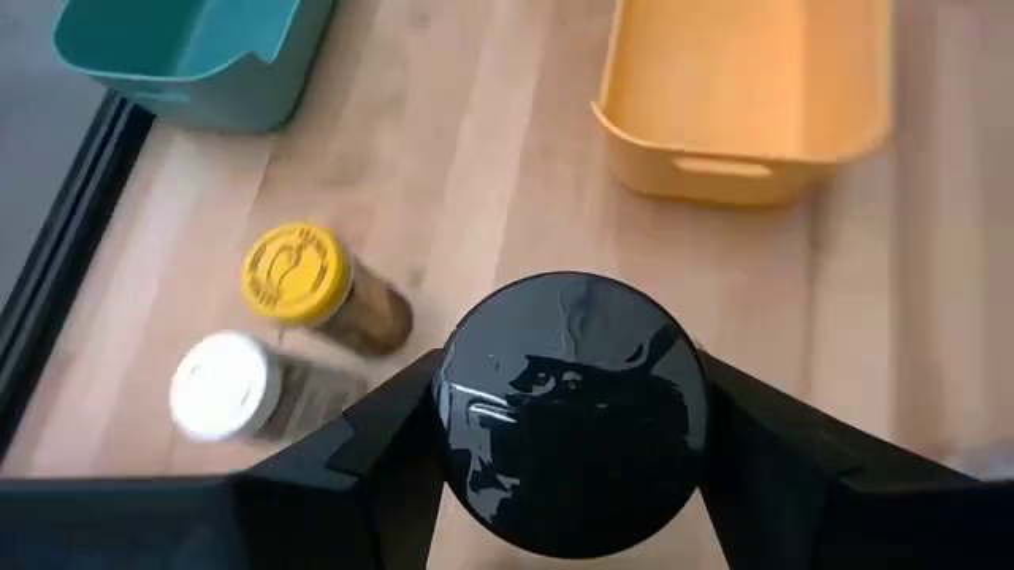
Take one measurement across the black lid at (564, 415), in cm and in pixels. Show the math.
Physical span ≈ 4.0 cm
Opposite edges: (447, 435), (705, 393)
Span in pixels = √((705 − 447)² + (435 − 393)²) = 261 px
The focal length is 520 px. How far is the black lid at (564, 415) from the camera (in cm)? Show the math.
Depth = focal length × physical span / span in pixels = 520 × 4.0 / 261 = 8.0 cm
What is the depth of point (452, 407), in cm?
8.0
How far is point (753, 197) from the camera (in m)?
0.302
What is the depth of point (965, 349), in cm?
28.5
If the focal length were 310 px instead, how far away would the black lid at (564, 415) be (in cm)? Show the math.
Depth = focal length × physical span / span in pixels = 310 × 4.0 / 261 = 4.8 cm
